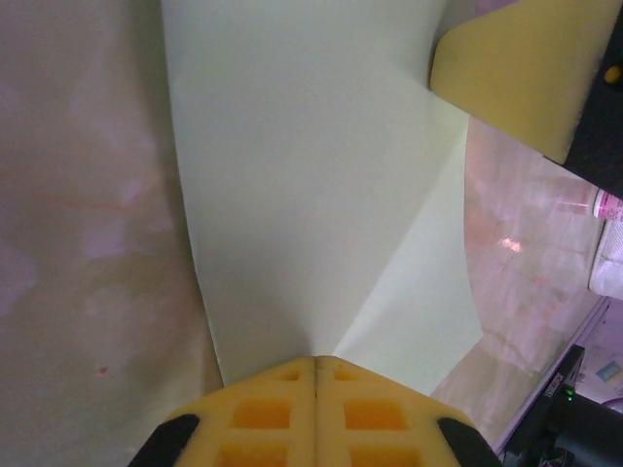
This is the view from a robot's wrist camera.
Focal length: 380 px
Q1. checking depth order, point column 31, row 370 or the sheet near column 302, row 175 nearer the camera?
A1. Point column 31, row 370.

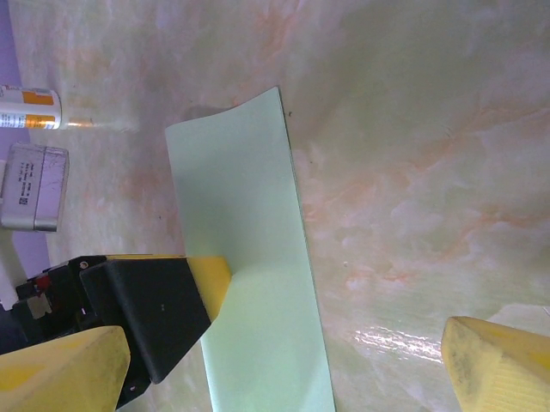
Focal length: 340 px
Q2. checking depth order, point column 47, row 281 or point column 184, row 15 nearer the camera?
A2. Point column 47, row 281.

